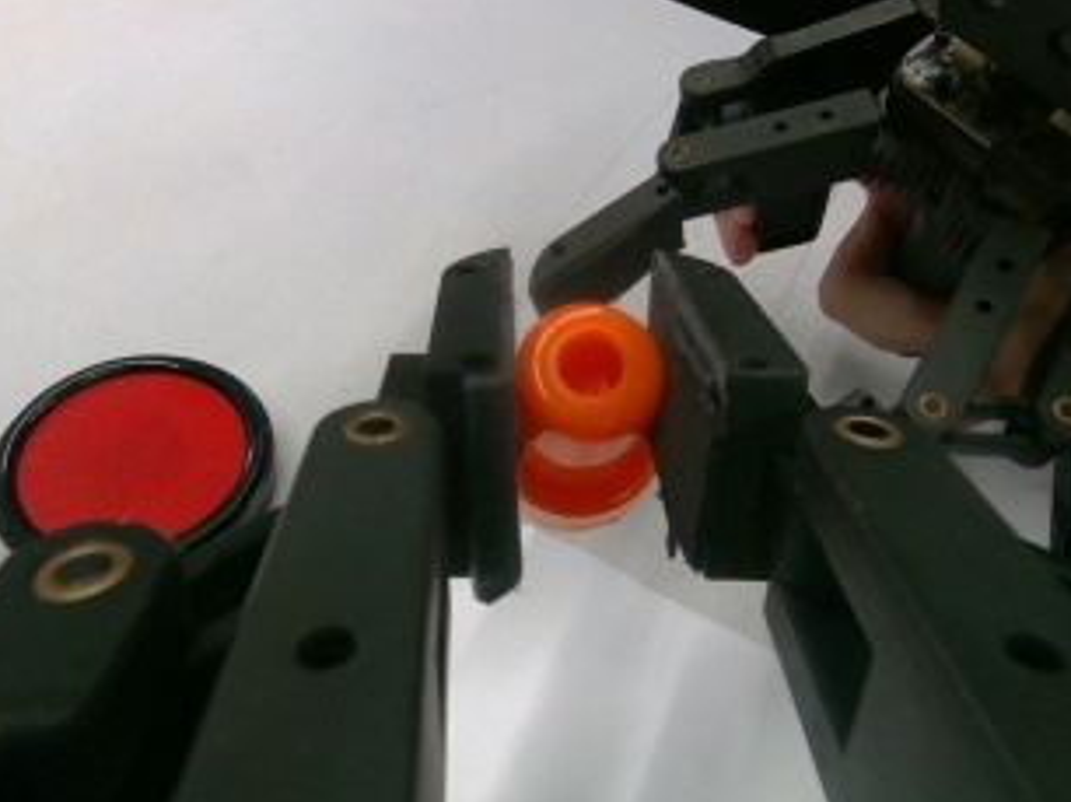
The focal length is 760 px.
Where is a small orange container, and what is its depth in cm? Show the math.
Position in the image: (593, 379)
Edge pixels: (589, 306), (589, 527)
Apparent size = 527 - 306 = 221 px
Actual size ≈ 3.3 cm
Distance from the camera = focal length × actual size / apparent size = 760 × 3.3 / 221 = 11.3 cm
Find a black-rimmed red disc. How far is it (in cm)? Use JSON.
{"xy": [138, 446], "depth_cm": 19.9}
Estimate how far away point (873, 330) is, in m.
0.215
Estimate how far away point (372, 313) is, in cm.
25.8
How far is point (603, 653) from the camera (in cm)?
19.7
